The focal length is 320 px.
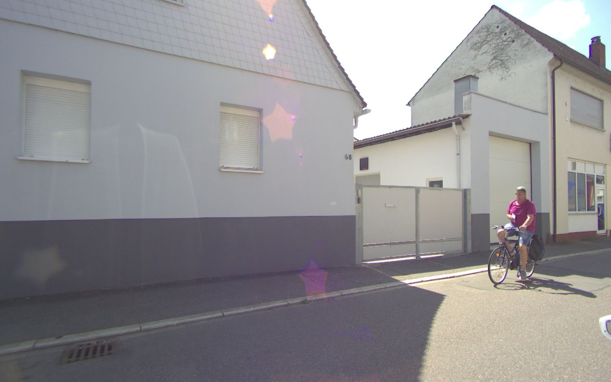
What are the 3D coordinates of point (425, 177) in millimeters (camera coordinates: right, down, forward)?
(4268, -443, 11170)

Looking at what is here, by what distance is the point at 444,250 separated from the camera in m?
9.21

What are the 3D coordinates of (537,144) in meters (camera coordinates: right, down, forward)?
(8.81, -1.69, 11.93)

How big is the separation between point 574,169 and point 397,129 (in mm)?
8714

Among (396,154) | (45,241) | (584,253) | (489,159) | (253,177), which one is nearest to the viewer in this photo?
(45,241)

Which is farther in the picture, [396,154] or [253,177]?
[396,154]

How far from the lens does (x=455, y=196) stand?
31.2ft

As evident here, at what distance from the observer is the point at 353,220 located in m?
7.60

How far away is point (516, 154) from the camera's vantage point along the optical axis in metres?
11.7

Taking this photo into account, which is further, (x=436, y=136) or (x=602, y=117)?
(x=602, y=117)

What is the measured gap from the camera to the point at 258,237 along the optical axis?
642 cm

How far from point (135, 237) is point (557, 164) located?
15.1 metres

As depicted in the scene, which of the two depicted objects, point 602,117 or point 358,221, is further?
point 602,117

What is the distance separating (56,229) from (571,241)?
50.9 feet

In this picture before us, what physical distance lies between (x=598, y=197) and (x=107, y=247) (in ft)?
65.1

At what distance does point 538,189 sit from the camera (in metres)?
11.9

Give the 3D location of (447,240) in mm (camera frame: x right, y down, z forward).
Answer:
(4194, 1412, 9285)

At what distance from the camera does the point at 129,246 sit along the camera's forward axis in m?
5.30

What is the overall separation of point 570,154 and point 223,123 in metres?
14.7

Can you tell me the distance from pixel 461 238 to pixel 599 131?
452 inches

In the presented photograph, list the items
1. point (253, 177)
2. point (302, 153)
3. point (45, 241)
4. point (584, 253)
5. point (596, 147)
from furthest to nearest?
point (596, 147) > point (584, 253) > point (302, 153) > point (253, 177) > point (45, 241)

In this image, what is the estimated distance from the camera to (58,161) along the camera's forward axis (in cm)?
491

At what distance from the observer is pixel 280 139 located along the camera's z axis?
22.0 feet
